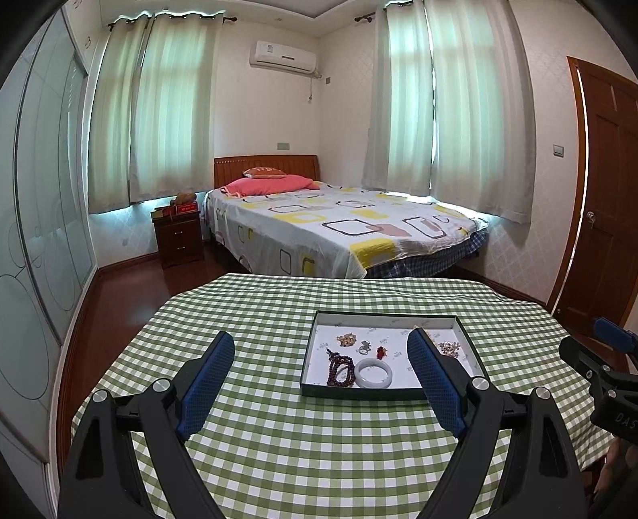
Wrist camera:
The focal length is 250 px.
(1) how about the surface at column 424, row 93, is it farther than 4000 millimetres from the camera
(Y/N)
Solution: N
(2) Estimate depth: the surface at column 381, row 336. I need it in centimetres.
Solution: 49.6 centimetres
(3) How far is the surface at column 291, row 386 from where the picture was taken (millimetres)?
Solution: 375 millimetres
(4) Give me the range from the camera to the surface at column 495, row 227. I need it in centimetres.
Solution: 154.4 centimetres
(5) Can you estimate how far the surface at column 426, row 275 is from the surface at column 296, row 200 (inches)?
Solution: 43.0 inches
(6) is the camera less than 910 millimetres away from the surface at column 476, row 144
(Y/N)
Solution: N
